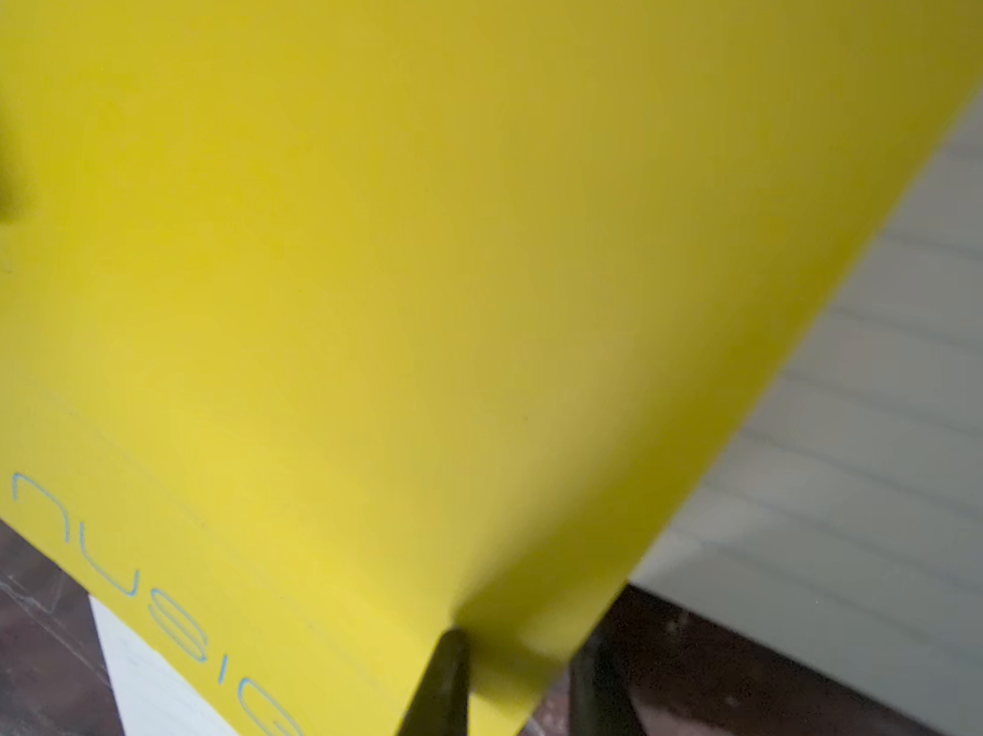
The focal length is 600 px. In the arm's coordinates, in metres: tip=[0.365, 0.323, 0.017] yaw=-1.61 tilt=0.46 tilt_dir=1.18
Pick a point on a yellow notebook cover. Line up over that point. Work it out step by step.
Yellow notebook cover: pixel (435, 109)
Where the gripper would land: (517, 660)
Error right in the image ≈ -0.007 m
Error up in the image ≈ 0.077 m
Image right, in the arm's axes = (cos(yaw), sin(yaw)) = (cos(-1.61), sin(-1.61)) = (-0.039, -0.999)
Image up, in the arm's axes = (-sin(yaw), cos(yaw)) = (0.999, -0.039)
Move = error right * image right + error up * image up = -0.007 * (-0.039, -0.999) + 0.077 * (0.999, -0.039) = (0.077, 0.004) m
New position = tip + move = (0.365, 0.323) + (0.077, 0.004) = (0.442, 0.327) m
Length of the move = sqrt(0.077^2 + 0.004^2) = 0.077 m
Lined up already (within 0.02 m)? 0.077 >= 0.02, so no
